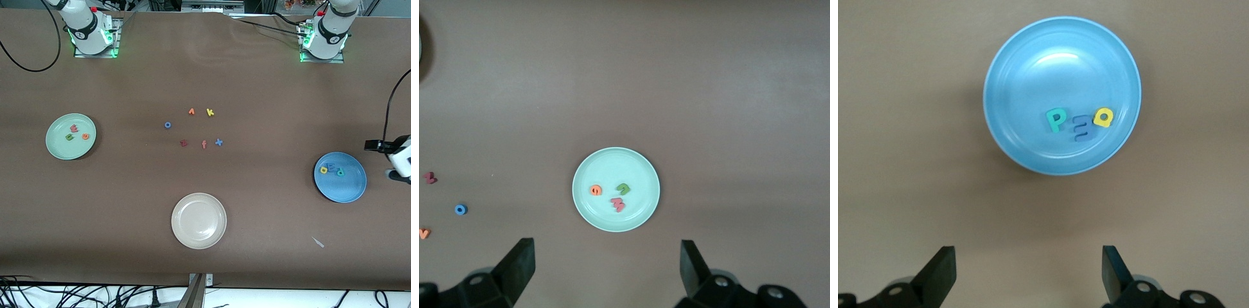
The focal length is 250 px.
Prompt: Estimate depth: the spot at pixel [537, 20].
Response: 54.0 centimetres

Prompt: Along the viewing direction, how far away is the spot at pixel [582, 30]?
Response: 54.1 centimetres

Prompt: What's the range from the camera to the green plate located at [604, 168]?
Response: 57.5 centimetres

Prompt: how far away is the green plate located at [604, 168] from the spot at pixel [491, 101]
Response: 30.2 centimetres

Prompt: Need depth of the spot at pixel [786, 137] from the camera.
Response: 56.4 centimetres

Prompt: How far do you reckon the spot at pixel [537, 20] is from the spot at pixel [436, 263]?
Response: 64.3 centimetres

Prompt: How far into the scene is the spot at pixel [551, 297], counting from the camera?
Response: 63.0 centimetres

Prompt: What's the camera depth reading for the spot at pixel [436, 263]?
Response: 62.4 centimetres

